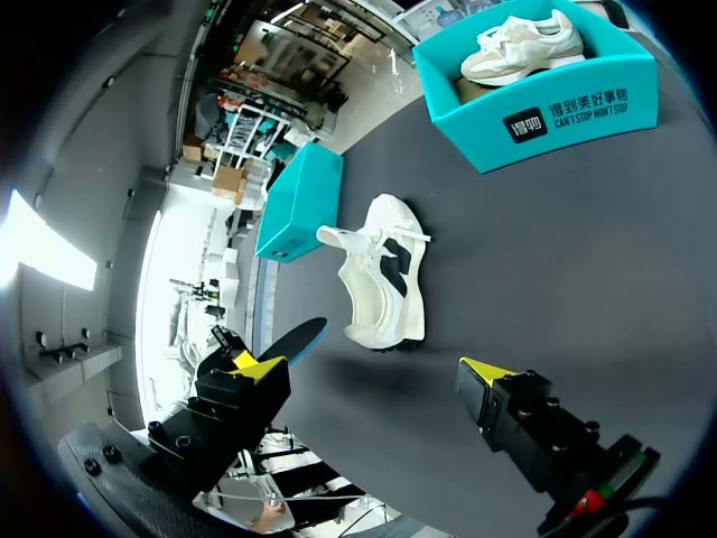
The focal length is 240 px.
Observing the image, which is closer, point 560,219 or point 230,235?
point 560,219

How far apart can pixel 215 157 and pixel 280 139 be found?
1551 mm

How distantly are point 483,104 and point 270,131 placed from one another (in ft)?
12.347

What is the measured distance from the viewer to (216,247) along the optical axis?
3609 mm

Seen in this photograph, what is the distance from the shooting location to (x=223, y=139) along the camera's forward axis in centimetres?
276.2

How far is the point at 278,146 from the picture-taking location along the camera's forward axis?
3224 mm

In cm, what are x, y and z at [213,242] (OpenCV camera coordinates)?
(-296.3, -61.6, 358.2)

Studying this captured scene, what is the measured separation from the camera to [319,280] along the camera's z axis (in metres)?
0.672

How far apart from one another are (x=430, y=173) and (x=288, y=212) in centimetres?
67.2

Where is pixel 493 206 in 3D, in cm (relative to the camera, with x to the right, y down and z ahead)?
(18.2, -10.5, 31.5)

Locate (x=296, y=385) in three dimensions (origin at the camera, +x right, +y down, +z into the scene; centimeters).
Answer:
(-26.1, 36.5, 69.9)

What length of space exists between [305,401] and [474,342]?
575mm

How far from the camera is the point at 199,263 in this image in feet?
11.053

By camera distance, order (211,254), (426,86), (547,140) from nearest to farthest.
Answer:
(547,140) < (426,86) < (211,254)

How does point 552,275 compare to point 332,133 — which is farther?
point 332,133

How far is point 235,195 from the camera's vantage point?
93.82 inches

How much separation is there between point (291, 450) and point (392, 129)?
2.235 meters

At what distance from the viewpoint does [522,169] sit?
280 mm

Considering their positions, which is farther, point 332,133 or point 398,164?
point 332,133

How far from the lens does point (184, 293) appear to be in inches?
51.95

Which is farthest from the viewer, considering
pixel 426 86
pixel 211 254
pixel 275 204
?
pixel 211 254

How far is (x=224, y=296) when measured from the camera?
6.146 feet

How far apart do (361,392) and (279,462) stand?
3.285 metres
